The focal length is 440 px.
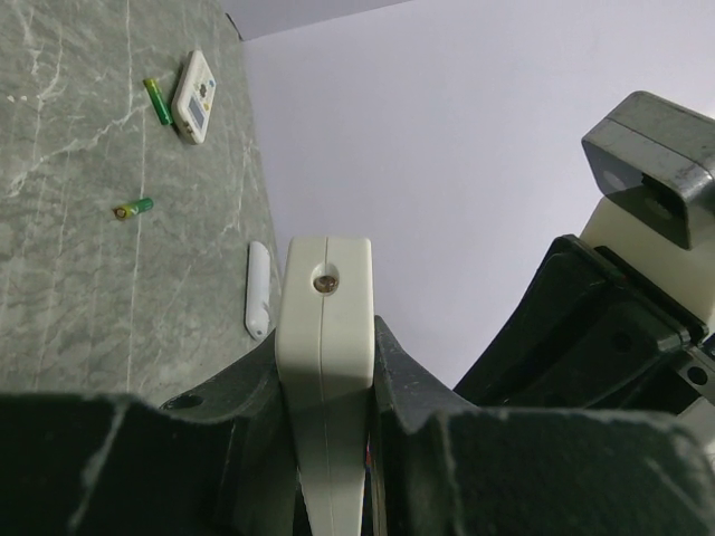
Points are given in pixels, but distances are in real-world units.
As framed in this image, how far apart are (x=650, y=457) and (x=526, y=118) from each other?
0.850 m

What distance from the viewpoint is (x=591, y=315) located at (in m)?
0.164

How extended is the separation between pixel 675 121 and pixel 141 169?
1.246 feet

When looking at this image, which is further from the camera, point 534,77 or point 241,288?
point 534,77

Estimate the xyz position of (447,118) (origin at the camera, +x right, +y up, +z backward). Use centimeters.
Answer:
(16.6, 27.6, -79.3)

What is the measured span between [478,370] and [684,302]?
0.257ft

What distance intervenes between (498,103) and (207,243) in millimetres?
586

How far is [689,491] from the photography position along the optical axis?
0.108 ft

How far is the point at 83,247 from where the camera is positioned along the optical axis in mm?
288

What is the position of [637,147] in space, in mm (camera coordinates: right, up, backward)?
(88, 38, -135)

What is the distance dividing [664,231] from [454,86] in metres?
0.718

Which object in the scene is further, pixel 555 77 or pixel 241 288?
pixel 555 77

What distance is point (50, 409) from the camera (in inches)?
1.42

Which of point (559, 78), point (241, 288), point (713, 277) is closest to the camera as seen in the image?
point (713, 277)

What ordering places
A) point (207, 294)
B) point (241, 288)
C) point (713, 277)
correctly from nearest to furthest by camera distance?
point (713, 277) < point (207, 294) < point (241, 288)

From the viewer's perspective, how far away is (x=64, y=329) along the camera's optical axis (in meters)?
0.259

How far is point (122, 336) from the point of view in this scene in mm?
311

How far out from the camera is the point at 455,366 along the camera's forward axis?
2.588 feet

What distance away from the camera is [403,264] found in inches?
31.39

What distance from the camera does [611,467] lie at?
34 mm

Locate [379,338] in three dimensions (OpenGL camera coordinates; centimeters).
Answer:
(0.6, -1.9, -11.9)

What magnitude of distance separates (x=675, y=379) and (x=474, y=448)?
0.542 ft

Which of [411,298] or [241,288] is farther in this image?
[411,298]
